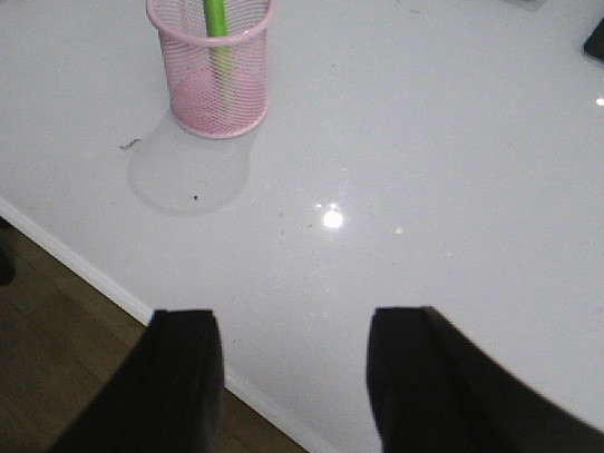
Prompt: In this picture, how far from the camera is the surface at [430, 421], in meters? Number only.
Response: 0.082

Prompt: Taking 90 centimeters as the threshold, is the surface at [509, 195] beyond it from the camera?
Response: no

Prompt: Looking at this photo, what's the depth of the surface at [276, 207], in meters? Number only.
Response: 0.405

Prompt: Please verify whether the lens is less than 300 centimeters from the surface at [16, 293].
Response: yes

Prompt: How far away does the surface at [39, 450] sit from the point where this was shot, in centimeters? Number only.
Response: 104.9

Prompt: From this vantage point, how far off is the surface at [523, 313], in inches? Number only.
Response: 14.7

